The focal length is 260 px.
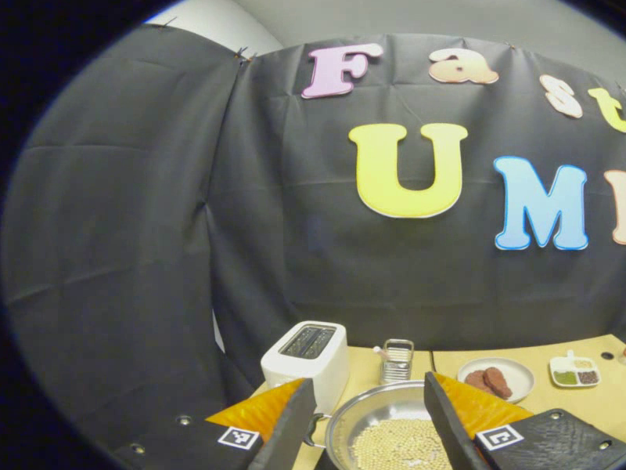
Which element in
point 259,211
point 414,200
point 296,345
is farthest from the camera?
point 259,211

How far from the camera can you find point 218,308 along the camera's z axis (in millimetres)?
561

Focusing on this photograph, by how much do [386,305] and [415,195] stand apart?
0.726 ft

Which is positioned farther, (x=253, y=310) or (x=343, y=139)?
(x=253, y=310)

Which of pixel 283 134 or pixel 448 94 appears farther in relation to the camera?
pixel 283 134

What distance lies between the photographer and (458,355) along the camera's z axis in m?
0.34

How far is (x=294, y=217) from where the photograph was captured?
1.506 feet

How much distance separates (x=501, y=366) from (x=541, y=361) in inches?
3.88

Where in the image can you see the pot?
[396,448]

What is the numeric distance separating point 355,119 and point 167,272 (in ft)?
1.51

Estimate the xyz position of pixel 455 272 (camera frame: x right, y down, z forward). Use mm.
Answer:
(232, 69, 357)

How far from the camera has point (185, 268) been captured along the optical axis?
1.470 ft

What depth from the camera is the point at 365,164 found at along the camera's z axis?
40.1 cm

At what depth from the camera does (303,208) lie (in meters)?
0.45

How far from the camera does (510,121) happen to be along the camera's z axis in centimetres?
30.2

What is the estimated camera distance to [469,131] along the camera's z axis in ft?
1.09

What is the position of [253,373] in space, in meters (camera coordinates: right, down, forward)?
(-0.183, 0.404, 0.563)

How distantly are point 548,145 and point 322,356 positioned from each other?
54.9 cm
